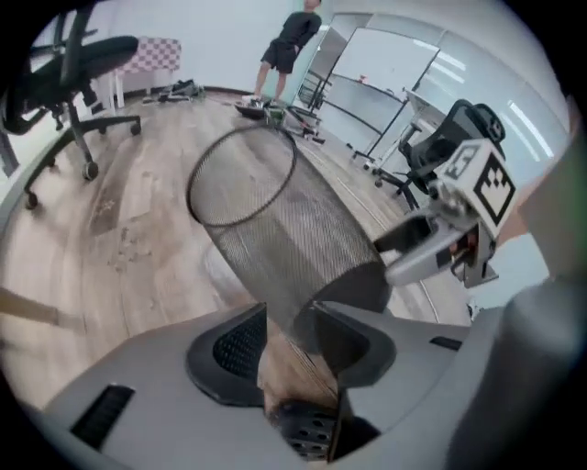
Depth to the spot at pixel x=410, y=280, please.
108 millimetres
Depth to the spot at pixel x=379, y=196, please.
915 millimetres
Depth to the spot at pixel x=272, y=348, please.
212 millimetres
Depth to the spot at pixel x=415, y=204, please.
1088 millimetres
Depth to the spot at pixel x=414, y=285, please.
488 millimetres
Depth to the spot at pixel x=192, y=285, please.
221 millimetres
